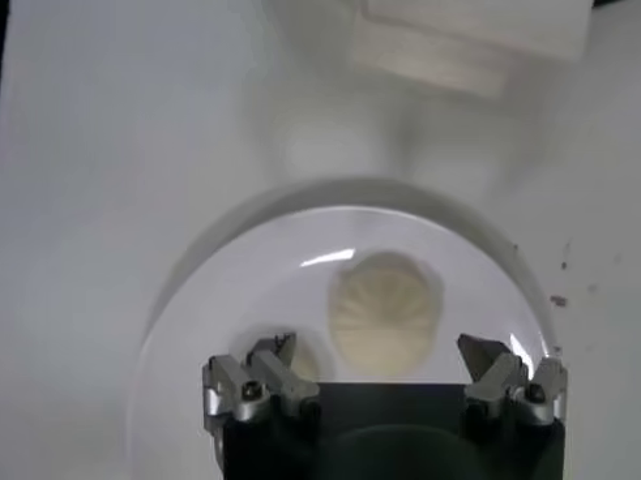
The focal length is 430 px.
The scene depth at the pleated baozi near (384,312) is 0.321 m.
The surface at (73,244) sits 0.340 m from the camera.
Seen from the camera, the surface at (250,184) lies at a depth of 0.341 m.
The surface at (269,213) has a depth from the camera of 0.341 m.
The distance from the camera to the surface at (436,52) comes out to 0.343 m.
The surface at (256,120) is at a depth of 0.341 m.
